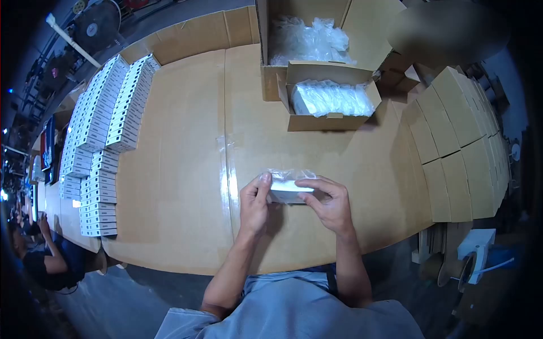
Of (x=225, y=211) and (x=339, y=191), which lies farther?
(x=225, y=211)

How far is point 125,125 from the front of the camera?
1.354 feet

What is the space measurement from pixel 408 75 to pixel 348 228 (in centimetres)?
59.2

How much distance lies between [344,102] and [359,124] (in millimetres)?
132

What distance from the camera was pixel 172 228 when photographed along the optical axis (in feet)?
1.391

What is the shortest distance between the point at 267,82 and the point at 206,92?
0.224 metres

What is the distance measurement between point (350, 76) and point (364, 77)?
4.1 centimetres

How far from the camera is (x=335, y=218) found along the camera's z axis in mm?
294

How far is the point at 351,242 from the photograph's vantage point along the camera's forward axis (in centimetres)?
29.8

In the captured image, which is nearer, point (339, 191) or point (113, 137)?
point (339, 191)

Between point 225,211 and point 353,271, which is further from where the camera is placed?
point 225,211

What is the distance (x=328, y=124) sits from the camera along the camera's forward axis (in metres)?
0.466

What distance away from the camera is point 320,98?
37.8cm

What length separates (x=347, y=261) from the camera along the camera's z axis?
30.6cm

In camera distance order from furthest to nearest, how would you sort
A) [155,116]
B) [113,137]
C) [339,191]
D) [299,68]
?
1. [155,116]
2. [113,137]
3. [299,68]
4. [339,191]

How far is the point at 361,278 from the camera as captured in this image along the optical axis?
0.299 meters

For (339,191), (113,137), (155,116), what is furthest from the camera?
(155,116)

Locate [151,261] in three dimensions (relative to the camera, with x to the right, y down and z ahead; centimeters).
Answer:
(-36.4, 28.7, 40.0)

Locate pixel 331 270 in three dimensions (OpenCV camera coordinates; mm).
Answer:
(183, 287, 412)

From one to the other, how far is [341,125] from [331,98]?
11.6cm

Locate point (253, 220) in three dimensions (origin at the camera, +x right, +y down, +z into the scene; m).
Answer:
(-0.025, 0.090, 0.300)

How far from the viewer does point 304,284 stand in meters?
0.338

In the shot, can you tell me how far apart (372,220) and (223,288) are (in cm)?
41.8
